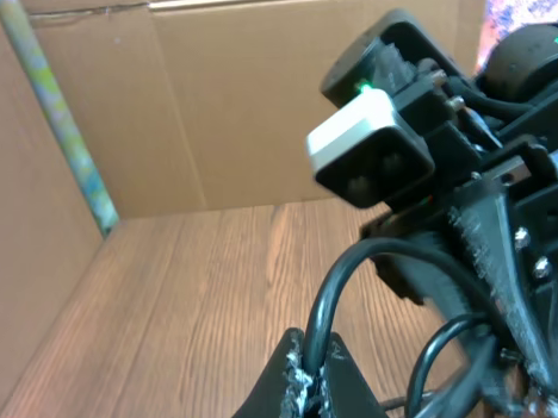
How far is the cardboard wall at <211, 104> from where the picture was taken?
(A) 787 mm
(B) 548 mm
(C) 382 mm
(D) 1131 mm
(A) 787 mm
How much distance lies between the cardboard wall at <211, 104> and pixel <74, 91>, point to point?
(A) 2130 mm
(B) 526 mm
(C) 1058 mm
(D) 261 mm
(D) 261 mm
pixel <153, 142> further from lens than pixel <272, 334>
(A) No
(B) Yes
(B) Yes
